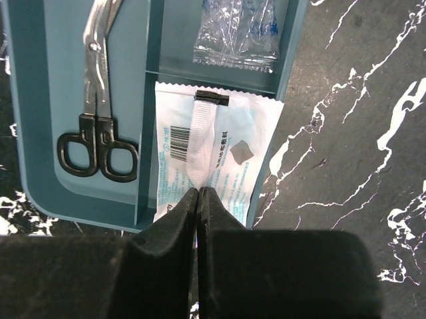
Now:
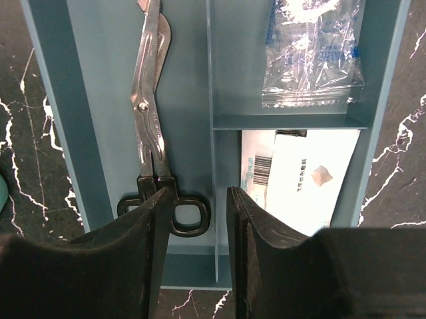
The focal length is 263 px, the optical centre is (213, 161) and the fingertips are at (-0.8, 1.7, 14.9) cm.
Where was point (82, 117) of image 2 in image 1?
[36, 44]
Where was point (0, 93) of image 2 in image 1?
out of view
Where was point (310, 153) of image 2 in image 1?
[231, 124]
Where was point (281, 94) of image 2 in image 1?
[208, 53]
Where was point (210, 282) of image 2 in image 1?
[128, 224]
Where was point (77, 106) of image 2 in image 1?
[32, 33]
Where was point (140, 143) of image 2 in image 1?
[87, 81]
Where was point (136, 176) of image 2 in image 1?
[79, 113]
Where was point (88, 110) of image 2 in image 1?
[44, 40]
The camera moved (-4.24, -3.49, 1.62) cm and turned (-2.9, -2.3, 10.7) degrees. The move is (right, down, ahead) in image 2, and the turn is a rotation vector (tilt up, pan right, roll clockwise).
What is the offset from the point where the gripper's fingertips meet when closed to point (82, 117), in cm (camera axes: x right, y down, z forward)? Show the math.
In image 1: (36, 44)
Lens distortion: small
Without the rotation = (36, 44) rotated by (2.9, 2.3, -10.7) degrees = (28, 65)
Parallax in x = 28 − 82 = -54 px
Pixels from centre = 28 − 213 = -185 px
Depth = (focal length × move right − pixels from centre × move ahead) ÷ parallax = (263 × (-4.24) − (-185) × 1.62) ÷ (-54) = (-1115.12 − (-299.7)) ÷ (-54) = -815.42 ÷ (-54) = 15.1 cm
Right of the camera = (x − centre x) × depth ÷ focal length = (82 − 213) × 15.1 ÷ 263 = -7.5 cm
Down from the camera = (y − centre y) × depth ÷ focal length = (117 − 161) × 15.1 ÷ 263 = -2.5 cm
Offset = (right, down, depth) − fingertips = (-7.5, -2.5, 15.1) − (-0.8, 1.7, 14.9) = (-6.7, -4.2, 0.2) cm
If I closed now, would that point be between the fingertips? no
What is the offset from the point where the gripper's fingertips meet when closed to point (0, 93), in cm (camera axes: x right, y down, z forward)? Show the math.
In image 1: out of view, so can't triangulate
Estimated depth ≈ 15.2 cm
Right of the camera ≈ -12.5 cm
Down from the camera ≈ -4.0 cm
Offset = (right, down, depth) − fingertips = (-12.5, -4.0, 15.2) − (-0.8, 1.7, 14.9) = (-11.7, -5.7, 0.3) cm
If I closed now, would that point be between the fingertips? no
